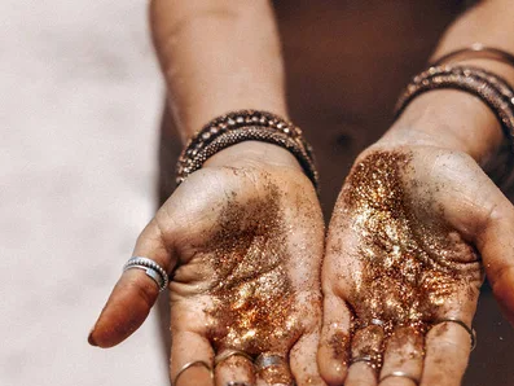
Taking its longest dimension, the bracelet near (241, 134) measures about 6.5 cm.
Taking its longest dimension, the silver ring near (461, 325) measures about 1.9 cm.
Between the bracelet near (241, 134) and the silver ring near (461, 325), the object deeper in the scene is the bracelet.
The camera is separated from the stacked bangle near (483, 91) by 61.2 cm.
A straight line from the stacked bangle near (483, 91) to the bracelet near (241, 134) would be 13.5 cm long.
